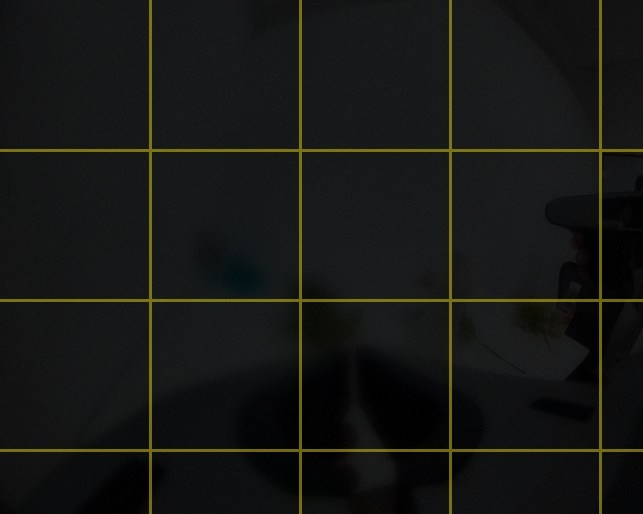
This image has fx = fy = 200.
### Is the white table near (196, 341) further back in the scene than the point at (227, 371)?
Yes.

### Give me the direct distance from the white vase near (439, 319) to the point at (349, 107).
Somewhere around 67.0 cm.

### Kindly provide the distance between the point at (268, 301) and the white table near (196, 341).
Close to 21.3 cm.

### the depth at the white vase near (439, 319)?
I'd estimate 24.1 cm.

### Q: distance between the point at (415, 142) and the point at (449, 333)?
Straight line: 66.9 cm.

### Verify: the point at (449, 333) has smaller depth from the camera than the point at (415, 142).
Yes.

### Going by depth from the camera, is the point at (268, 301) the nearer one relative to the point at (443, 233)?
Yes.

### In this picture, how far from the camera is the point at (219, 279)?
Depth: 54.1 cm.

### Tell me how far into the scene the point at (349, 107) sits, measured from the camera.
55.3 cm, roughly.

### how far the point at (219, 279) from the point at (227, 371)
I'd say 31.0 cm.

